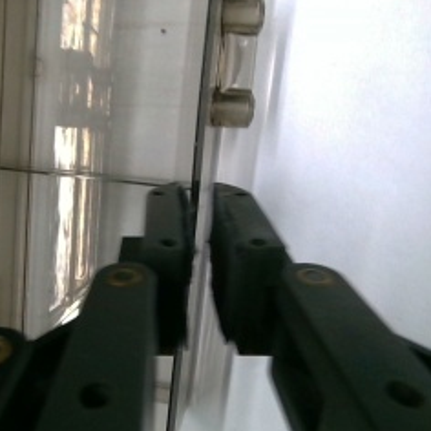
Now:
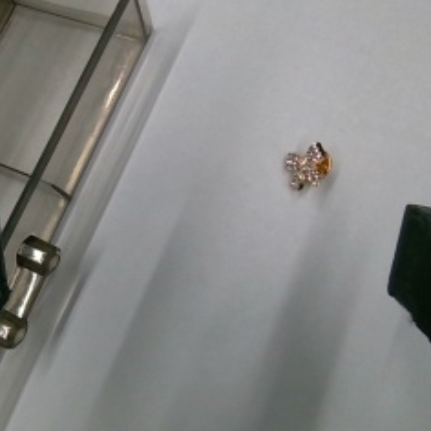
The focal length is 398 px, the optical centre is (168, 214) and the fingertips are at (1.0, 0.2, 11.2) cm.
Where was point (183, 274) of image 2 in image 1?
out of view
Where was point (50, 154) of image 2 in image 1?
out of view
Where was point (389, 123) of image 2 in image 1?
out of view
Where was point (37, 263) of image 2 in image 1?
[247, 23]
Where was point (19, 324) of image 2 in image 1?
[250, 96]
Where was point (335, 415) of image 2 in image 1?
out of view
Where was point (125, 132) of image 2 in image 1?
out of view
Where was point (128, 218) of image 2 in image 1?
out of view
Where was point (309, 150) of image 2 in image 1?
out of view
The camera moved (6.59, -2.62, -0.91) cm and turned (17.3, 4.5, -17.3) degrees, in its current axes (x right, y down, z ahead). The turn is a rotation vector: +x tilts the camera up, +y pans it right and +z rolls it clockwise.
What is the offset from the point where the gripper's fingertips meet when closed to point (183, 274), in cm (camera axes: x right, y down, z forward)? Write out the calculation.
In image 1: out of view, so can't triangulate
Depth by eye ≈ 13.8 cm
Right of the camera = (x − centre x) × depth ÷ focal length = (183 − 168) × 13.8 ÷ 398 = 0.5 cm
Down from the camera = (y − centre y) × depth ÷ focal length = (274 − 214) × 13.8 ÷ 398 = 2.1 cm
Offset = (right, down, depth) − fingertips = (0.5, 2.1, 13.8) − (1.0, 0.2, 11.2) = (-0.5, 1.9, 2.6) cm
Would closing now pinch that exact spot? no
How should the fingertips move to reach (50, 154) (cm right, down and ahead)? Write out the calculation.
In image 1: out of view, so can't triangulate
Depth by eye ≈ 12.5 cm
Right of the camera = (x − centre x) × depth ÷ focal length = (50 − 168) × 12.5 ÷ 398 = -3.7 cm
Down from the camera = (y − centre y) × depth ÷ focal length = (154 − 214) × 12.5 ÷ 398 = -1.9 cm
Offset = (right, down, depth) − fingertips = (-3.7, -1.9, 12.5) − (1.0, 0.2, 11.2) = (-4.7, -2.1, 1.3) cm
Would closing now pinch that exact spot? no
